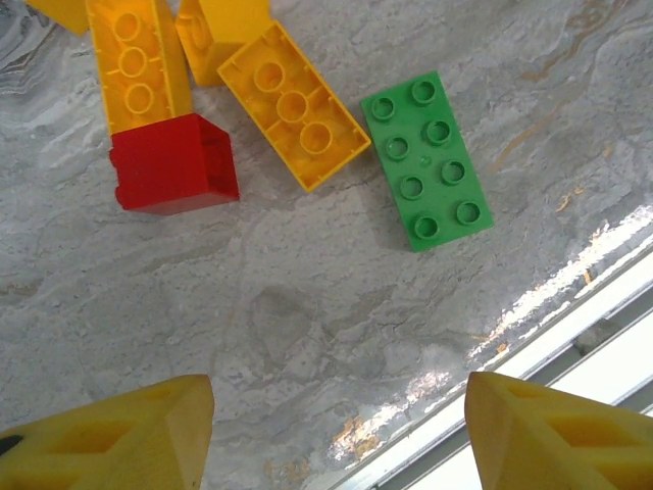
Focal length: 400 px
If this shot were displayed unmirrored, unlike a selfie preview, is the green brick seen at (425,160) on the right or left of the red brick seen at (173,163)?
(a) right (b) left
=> (a) right
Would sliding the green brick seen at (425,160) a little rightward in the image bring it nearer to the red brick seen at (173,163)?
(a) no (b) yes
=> (a) no
